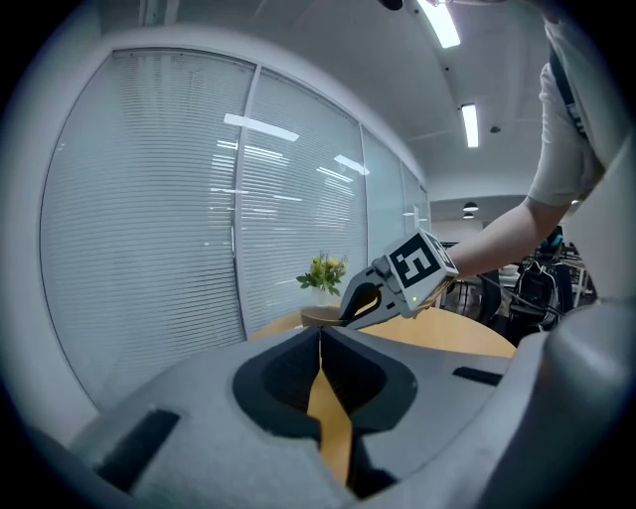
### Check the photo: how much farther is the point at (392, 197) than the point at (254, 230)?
92.6 centimeters

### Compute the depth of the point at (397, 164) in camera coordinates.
178.5 centimeters

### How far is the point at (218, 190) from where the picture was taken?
59.4 centimeters

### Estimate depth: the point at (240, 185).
65.4 centimeters

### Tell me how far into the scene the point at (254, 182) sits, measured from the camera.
70.2 centimeters

